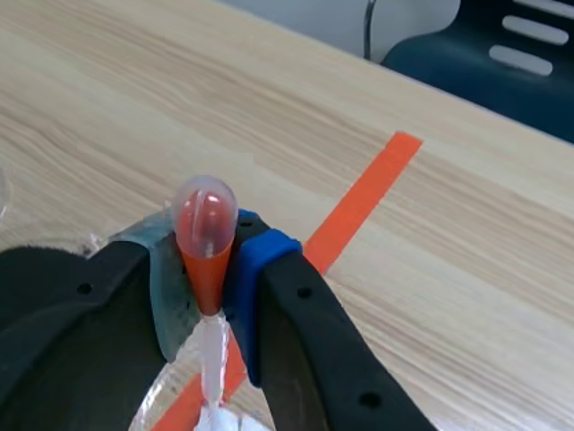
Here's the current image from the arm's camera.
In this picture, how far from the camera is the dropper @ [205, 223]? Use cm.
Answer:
9.8 centimeters
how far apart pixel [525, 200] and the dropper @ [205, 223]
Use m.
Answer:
0.305 meters
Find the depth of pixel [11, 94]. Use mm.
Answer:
381 millimeters
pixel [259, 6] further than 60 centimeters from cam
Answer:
yes
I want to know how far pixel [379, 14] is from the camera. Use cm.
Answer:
102.8 centimeters
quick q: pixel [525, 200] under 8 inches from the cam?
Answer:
no
